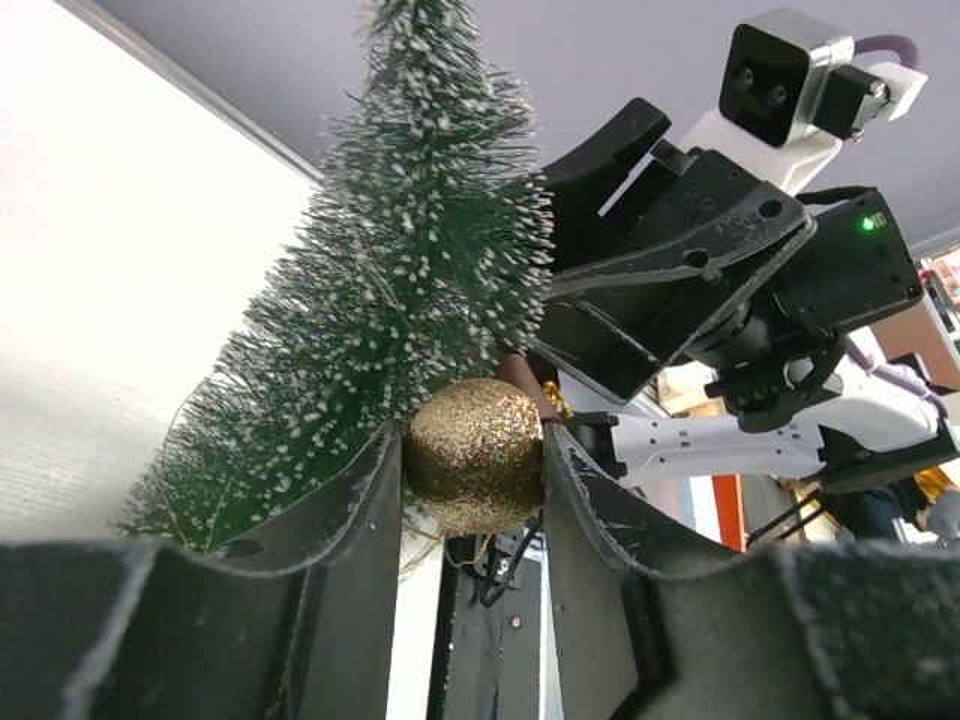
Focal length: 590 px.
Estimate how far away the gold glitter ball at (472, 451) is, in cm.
14.7
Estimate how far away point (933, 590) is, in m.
0.033
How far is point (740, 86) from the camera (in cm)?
24.8
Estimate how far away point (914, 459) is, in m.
0.482
